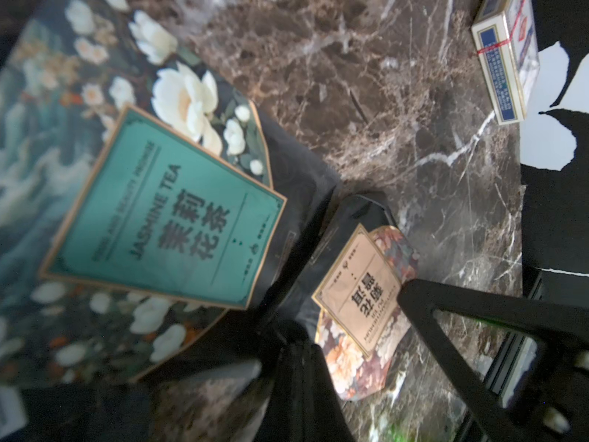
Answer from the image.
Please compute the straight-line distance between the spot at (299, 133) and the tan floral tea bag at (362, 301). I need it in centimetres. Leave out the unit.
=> 6.7
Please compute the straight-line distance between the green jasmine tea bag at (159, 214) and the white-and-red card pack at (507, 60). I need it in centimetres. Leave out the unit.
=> 23.6
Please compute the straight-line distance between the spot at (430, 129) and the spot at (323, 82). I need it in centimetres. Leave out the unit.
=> 8.6
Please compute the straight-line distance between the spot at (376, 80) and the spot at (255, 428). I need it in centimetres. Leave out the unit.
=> 14.4
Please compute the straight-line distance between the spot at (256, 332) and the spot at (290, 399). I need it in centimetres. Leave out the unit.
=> 2.3
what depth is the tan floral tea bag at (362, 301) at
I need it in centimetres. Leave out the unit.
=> 10.0
